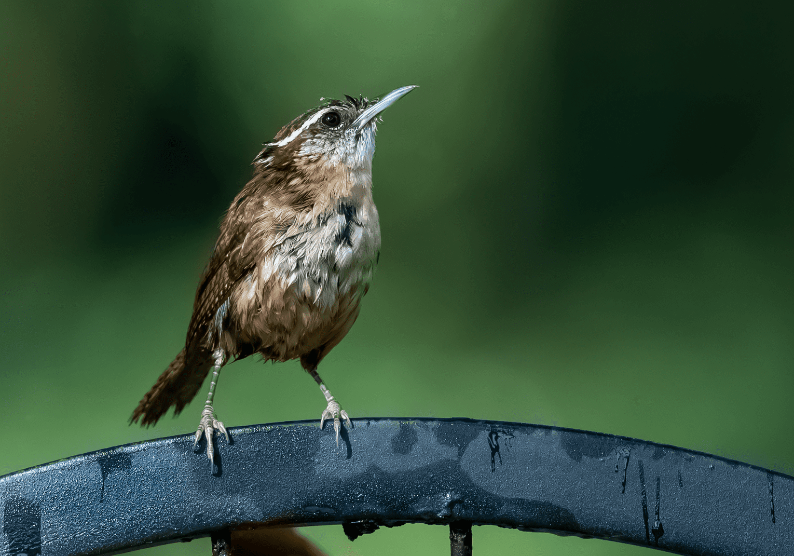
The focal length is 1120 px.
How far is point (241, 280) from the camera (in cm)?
31.8
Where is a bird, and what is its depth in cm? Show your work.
Position in the image: (285, 260)
Opposite edges: (196, 444), (409, 85)
Size in the image = sqrt((409 - 196)**2 + (444 - 85)**2) = 417 px
True size ~ 11.8 cm
Distance from the camera = focal length * true size / size in the image = 1120 * 11.8 / 417 = 31.7 cm
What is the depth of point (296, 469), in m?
0.226
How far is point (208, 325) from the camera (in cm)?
32.9
